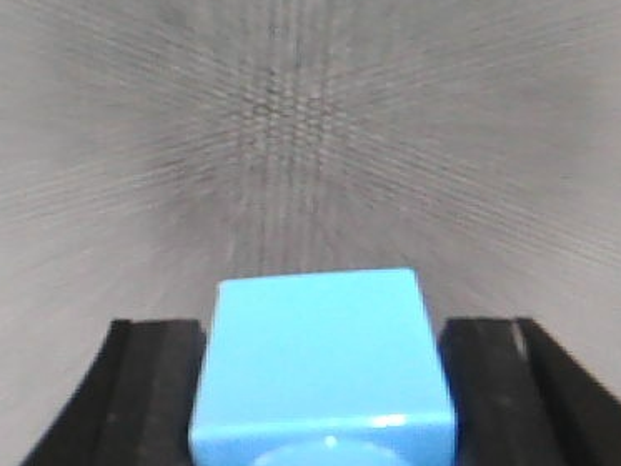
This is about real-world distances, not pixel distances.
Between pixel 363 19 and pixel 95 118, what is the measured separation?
0.05 metres

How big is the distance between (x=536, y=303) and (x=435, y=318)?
21 millimetres

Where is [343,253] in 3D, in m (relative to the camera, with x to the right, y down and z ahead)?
(0.007, 0.004, 0.165)

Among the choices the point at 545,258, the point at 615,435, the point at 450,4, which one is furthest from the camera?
the point at 545,258

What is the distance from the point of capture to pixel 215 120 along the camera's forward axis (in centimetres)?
15.1

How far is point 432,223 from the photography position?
162 millimetres

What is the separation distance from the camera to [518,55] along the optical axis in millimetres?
148

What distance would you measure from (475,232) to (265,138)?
0.04 metres

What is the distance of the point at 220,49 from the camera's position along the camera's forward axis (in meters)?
0.14

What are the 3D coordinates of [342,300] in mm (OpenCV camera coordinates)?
(4, 8, 105)

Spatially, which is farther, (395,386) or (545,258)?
(545,258)

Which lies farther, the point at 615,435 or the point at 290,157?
the point at 290,157

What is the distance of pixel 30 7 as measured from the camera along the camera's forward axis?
0.466 ft

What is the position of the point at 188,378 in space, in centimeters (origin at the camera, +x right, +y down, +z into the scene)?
(-1.4, 1.6, 9.5)

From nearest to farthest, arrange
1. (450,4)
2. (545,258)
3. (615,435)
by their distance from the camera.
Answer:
(615,435) → (450,4) → (545,258)

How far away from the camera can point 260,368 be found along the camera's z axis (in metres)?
0.09

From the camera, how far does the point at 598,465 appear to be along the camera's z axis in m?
0.08

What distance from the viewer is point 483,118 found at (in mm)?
153

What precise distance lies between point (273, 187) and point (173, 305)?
3.2cm

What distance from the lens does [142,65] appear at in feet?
0.48

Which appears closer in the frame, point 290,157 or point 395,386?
point 395,386

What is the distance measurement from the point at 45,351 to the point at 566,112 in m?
0.11
